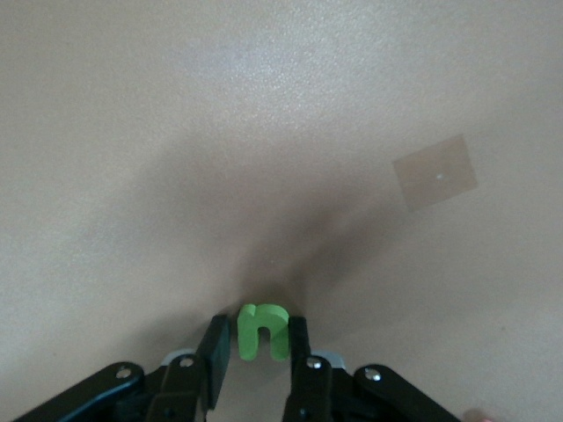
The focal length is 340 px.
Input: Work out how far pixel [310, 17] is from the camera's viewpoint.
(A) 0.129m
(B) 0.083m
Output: (A)
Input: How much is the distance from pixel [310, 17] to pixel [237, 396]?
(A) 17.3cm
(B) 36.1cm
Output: (A)
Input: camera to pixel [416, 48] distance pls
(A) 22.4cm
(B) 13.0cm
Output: (B)
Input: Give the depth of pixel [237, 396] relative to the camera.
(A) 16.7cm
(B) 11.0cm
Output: (A)
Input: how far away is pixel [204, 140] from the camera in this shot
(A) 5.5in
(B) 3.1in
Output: (A)
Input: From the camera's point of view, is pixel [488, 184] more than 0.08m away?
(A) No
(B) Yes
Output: (B)
